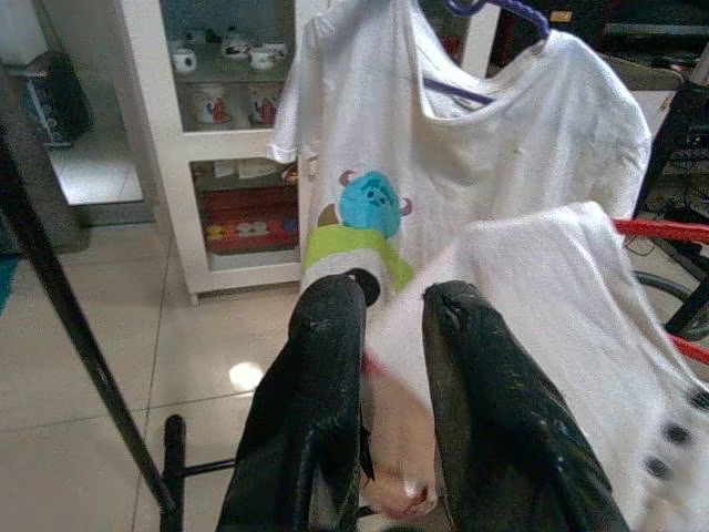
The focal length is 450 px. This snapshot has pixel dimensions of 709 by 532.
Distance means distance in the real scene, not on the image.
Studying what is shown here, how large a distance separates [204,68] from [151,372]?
670 mm

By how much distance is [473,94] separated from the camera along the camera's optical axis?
0.422 m

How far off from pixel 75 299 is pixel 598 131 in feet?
1.796

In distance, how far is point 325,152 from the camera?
0.527 meters

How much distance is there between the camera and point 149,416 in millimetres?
935

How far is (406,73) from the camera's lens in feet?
1.442

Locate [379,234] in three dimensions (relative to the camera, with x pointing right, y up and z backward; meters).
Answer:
(0.031, 0.041, -0.566)

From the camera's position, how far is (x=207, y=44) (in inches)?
37.27

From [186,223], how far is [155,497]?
56.3cm

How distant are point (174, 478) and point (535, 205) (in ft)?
2.569

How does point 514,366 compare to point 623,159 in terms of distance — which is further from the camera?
point 623,159

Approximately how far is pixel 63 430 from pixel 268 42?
2.945ft

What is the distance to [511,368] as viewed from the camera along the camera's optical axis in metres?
0.066

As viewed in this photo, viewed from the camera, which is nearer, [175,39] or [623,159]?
[623,159]

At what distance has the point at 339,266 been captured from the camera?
1.937ft

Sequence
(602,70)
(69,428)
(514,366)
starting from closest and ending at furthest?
(514,366) < (602,70) < (69,428)

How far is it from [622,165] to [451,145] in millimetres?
152

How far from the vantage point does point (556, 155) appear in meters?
0.409

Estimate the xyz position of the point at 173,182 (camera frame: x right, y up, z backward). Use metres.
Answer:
(-0.389, 0.183, -0.964)

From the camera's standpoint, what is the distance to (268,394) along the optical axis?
0.222 ft

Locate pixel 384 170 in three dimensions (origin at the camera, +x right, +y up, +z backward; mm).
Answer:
(34, 111, -514)

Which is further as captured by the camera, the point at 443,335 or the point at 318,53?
the point at 318,53

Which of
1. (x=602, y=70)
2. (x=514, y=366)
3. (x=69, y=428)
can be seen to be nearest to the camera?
(x=514, y=366)
